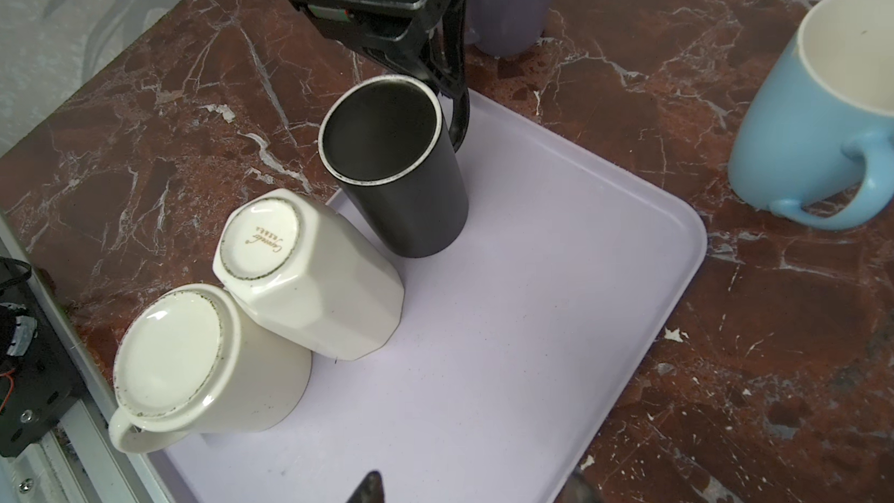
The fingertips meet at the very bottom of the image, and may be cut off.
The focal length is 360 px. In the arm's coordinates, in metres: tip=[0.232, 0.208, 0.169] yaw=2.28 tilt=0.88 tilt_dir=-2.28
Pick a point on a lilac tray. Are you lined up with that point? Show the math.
Lilac tray: pixel (525, 318)
Where the gripper would land if it went straight down: (513, 462)
Gap right in the image: about 0.012 m
Gap up in the image: about 0.090 m
Image right, in the arm's axes = (cos(yaw), sin(yaw)) = (cos(2.28), sin(2.28)) = (-0.651, 0.759)
Image up, in the arm's axes = (-sin(yaw), cos(yaw)) = (-0.759, -0.651)
Move = gap right * image right + gap up * image up = 0.012 * (-0.651, 0.759) + 0.090 * (-0.759, -0.651) = (-0.076, -0.049) m
Target = tip + move = (0.232, 0.208) + (-0.076, -0.049) = (0.156, 0.159) m
Length of the move = sqrt((-0.076)^2 + (-0.049)^2) = 0.090 m
Lined up (within 0.02 m)? 0.090 >= 0.02, so no
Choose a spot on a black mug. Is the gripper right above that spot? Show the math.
Black mug: pixel (397, 178)
Where the gripper would land if it went straight down: (513, 462)
Gap right in the image: about -0.056 m
Gap up in the image: about 0.145 m
Image right, in the arm's axes = (cos(yaw), sin(yaw)) = (cos(2.28), sin(2.28)) = (-0.651, 0.759)
Image up, in the arm's axes = (-sin(yaw), cos(yaw)) = (-0.759, -0.651)
Move = gap right * image right + gap up * image up = -0.056 * (-0.651, 0.759) + 0.145 * (-0.759, -0.651) = (-0.074, -0.137) m
Target = tip + move = (0.232, 0.208) + (-0.074, -0.137) = (0.158, 0.071) m
Length of the move = sqrt((-0.074)^2 + (-0.137)^2) = 0.156 m
Lined up (within 0.02 m)? 0.156 >= 0.02, so no
